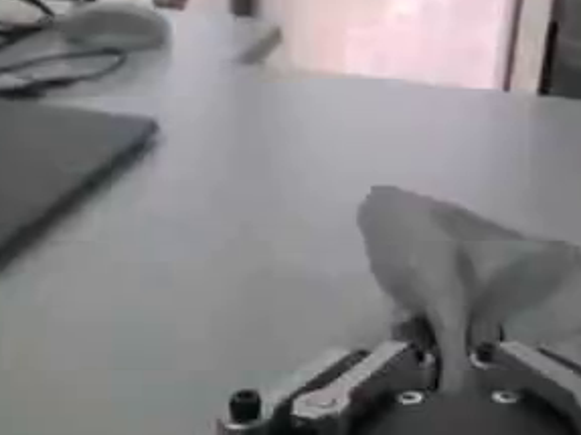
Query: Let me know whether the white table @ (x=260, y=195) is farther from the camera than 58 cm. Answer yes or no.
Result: no
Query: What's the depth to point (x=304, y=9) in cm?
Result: 174.1
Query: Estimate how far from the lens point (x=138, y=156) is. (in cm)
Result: 42.7
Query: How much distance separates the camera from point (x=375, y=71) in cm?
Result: 175.2
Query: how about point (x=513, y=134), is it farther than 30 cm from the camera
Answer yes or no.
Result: yes
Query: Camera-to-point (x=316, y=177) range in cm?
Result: 40.9
